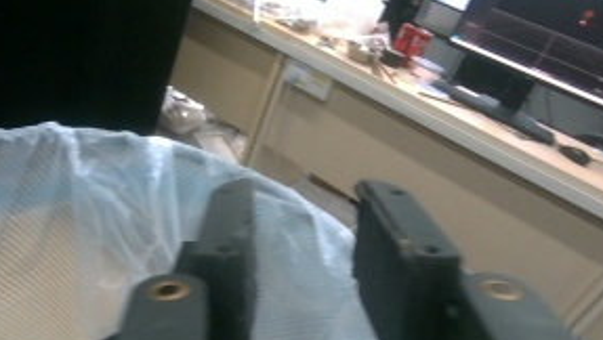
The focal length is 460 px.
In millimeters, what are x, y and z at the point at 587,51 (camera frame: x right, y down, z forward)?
(913, -380, 1553)

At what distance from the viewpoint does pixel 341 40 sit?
5.414ft

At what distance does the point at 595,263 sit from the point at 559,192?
0.231 metres

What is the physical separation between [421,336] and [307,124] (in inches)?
61.92

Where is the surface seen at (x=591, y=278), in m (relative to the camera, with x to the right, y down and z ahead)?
(0.823, 0.310, 1.355)

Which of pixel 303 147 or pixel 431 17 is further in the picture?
pixel 431 17

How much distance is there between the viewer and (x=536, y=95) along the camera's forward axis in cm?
183.3

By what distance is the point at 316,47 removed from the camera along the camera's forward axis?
1.515 metres

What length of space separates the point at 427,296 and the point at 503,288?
0.011 meters

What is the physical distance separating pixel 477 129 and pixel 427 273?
4.629ft

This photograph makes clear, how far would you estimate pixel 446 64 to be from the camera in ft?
5.998

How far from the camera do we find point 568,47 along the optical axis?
61.89 inches

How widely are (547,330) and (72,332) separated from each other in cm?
28.0

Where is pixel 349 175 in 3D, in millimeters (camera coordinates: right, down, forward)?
(166, 20, 1626)

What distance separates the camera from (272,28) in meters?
1.562

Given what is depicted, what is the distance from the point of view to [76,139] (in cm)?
24.3

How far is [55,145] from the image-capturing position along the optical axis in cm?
23.6

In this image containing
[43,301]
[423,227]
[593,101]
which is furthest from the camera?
[593,101]

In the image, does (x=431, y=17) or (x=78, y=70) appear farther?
(x=431, y=17)

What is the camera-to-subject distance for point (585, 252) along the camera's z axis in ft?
4.417

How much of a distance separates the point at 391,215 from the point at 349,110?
58.47 inches

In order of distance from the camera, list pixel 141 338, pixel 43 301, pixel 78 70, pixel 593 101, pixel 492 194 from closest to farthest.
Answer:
pixel 141 338, pixel 43 301, pixel 78 70, pixel 492 194, pixel 593 101

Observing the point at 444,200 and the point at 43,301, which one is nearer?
the point at 43,301
